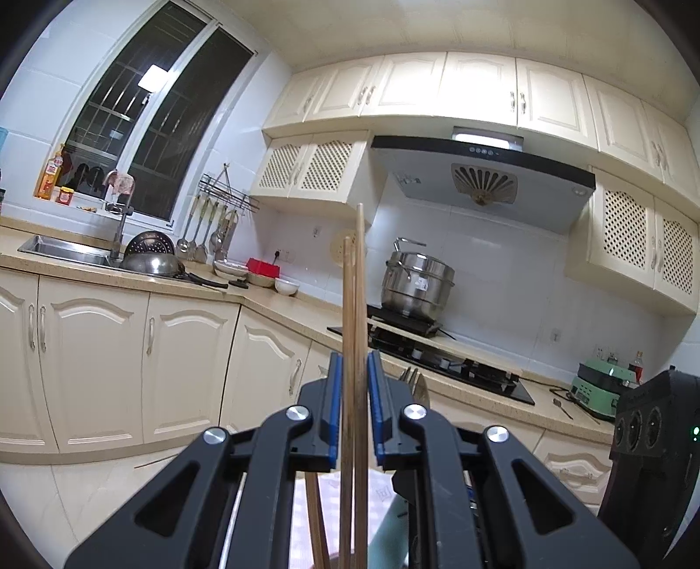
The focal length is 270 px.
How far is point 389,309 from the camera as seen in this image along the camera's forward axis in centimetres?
104.6

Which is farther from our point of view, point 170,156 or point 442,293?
point 170,156

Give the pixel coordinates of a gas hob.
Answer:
(460, 367)

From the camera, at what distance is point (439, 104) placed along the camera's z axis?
0.93 meters

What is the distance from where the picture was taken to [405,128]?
1105 mm

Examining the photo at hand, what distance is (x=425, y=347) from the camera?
88.5cm

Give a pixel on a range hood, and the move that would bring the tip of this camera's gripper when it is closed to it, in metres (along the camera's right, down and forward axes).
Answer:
(481, 179), offset (0.537, -0.507, 0.832)

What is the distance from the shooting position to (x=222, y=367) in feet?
3.55

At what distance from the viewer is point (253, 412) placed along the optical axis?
1.02 m

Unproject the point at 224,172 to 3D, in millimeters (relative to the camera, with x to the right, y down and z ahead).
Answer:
(-771, -723, 1375)

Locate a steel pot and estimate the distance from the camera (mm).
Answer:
[416,280], 979 mm

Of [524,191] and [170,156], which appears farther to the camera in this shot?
[170,156]

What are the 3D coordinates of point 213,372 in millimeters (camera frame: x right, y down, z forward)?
(-619, 353, 1049)

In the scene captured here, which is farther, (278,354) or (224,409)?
(224,409)

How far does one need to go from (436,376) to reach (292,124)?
151.4cm

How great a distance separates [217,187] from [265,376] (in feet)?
3.69

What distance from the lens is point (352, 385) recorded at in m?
0.12

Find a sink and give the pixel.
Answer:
(65, 251)

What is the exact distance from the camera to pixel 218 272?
142.9 centimetres

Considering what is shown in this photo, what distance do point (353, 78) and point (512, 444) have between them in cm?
168.4

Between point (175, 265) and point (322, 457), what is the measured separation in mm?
1121
